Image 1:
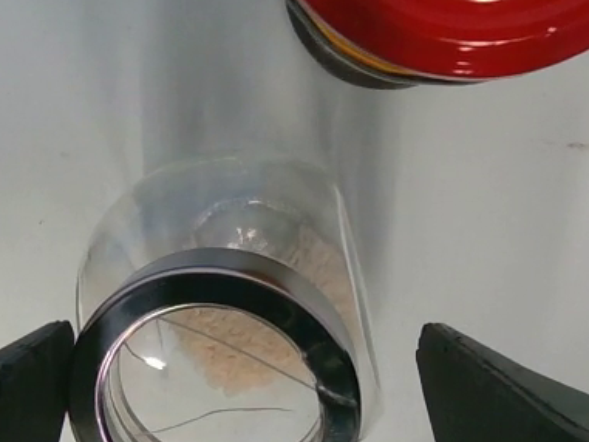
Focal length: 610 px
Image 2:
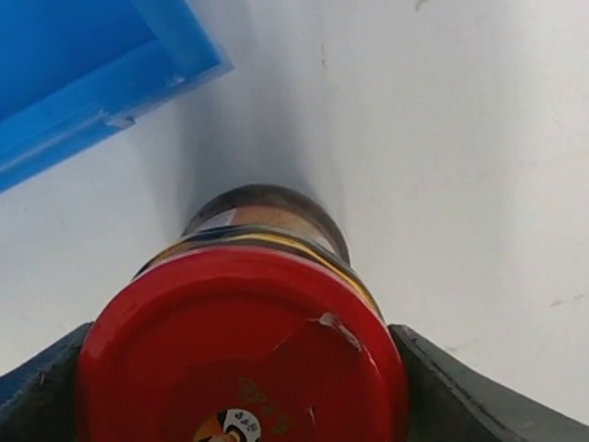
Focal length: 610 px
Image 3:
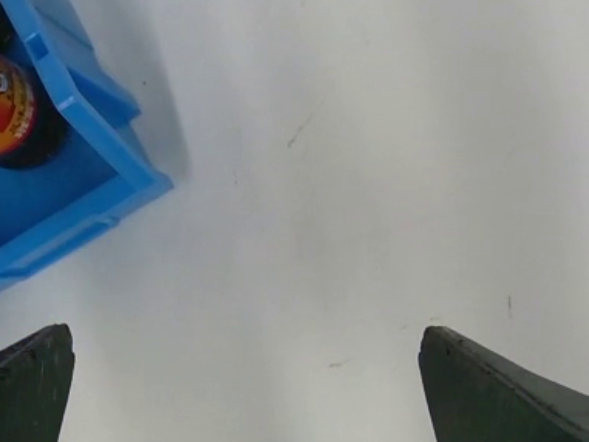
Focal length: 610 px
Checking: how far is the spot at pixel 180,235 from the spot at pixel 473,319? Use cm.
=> 18.1 cm
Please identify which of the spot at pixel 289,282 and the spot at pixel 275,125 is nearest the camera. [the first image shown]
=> the spot at pixel 289,282
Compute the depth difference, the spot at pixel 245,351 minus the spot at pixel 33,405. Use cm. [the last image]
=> Just about 24.6 cm.
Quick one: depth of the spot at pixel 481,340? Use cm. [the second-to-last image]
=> About 25.0 cm.
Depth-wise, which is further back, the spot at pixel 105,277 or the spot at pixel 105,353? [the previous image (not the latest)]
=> The spot at pixel 105,277.
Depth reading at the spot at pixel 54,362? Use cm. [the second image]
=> Depth: 11.0 cm.
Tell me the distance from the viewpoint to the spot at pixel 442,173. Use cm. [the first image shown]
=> It's 22.5 cm away.
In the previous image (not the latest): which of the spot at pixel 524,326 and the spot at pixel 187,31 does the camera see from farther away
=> The spot at pixel 524,326 is farther.
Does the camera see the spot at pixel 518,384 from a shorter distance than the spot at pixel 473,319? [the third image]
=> yes
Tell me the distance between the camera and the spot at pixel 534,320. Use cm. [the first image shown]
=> Its depth is about 23.5 cm.
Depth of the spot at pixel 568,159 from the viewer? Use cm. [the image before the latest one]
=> Looks like 23.8 cm.
